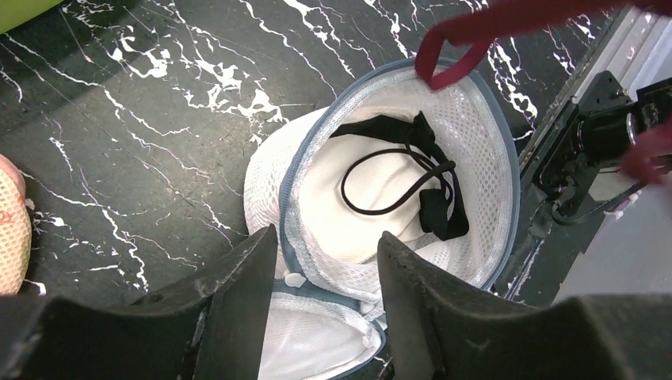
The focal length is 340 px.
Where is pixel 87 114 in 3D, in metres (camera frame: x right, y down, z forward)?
(-0.178, -0.058, 0.249)

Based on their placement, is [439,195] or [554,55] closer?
[439,195]

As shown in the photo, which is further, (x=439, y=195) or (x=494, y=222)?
(x=439, y=195)

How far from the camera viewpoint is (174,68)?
0.889ft

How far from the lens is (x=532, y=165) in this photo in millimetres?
389

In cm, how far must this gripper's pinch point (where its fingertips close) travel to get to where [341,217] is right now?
11.9

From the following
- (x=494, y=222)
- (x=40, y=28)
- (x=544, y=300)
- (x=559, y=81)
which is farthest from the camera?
(x=559, y=81)

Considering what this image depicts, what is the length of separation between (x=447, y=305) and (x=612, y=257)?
0.489 m

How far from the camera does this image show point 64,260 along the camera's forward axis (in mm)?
237

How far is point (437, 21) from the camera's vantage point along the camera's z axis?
1.179 feet

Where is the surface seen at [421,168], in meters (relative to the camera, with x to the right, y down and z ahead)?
(0.074, -0.020, 0.279)

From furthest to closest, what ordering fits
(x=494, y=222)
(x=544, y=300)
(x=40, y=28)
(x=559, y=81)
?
1. (x=559, y=81)
2. (x=544, y=300)
3. (x=40, y=28)
4. (x=494, y=222)

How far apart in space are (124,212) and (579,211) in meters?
0.475

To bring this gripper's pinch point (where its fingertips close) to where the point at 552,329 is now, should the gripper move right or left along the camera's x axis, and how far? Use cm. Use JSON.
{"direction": "right", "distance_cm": 2.5}

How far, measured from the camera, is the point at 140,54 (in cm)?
26.4

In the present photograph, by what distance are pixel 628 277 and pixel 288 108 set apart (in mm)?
469

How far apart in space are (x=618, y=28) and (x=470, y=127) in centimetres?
41.8

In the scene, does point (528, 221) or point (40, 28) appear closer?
point (40, 28)

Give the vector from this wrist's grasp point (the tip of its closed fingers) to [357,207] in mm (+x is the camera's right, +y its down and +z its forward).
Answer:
(24, -8, 123)

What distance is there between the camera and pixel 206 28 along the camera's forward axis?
0.282m

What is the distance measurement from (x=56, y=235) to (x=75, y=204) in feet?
0.079

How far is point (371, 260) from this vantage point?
274mm

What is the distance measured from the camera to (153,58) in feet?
0.873

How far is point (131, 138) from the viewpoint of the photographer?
0.257 meters

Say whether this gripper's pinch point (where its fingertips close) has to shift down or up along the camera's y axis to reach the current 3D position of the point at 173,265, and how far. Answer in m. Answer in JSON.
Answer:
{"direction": "down", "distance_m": 0.036}

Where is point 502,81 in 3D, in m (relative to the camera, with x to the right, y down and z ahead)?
(0.194, -0.126, 0.383)

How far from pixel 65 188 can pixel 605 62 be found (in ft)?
2.000
